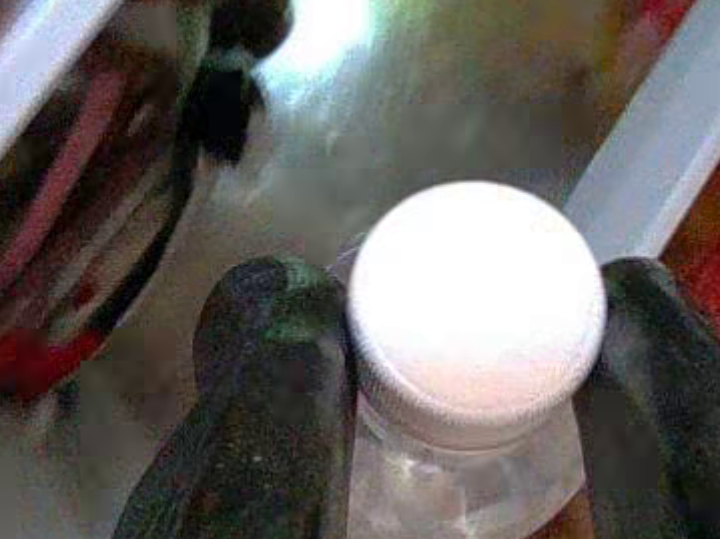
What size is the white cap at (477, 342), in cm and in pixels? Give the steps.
True span ≈ 3.0 cm
Edge pixels: (477, 183), (477, 447)
Apparent span = 447 − 183 = 264 px
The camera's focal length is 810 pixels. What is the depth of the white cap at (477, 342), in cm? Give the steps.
Depth = focal length × true span / apparent span = 810 × 3.0 / 264 = 9.2 cm
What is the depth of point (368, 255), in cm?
9.1
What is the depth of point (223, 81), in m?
0.409
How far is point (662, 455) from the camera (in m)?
0.068
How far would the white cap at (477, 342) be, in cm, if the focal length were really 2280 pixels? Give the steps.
Depth = focal length × true span / apparent span = 2280 × 3.0 / 264 = 25.9 cm
